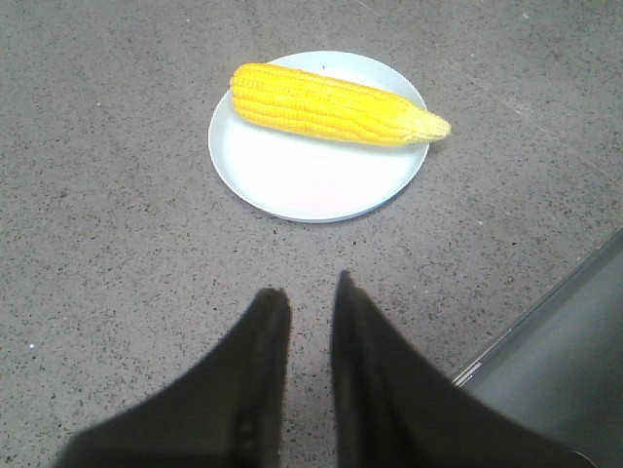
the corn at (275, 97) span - 17.7 cm
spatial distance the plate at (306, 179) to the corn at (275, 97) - 7.0 cm
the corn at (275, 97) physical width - 4.6 cm
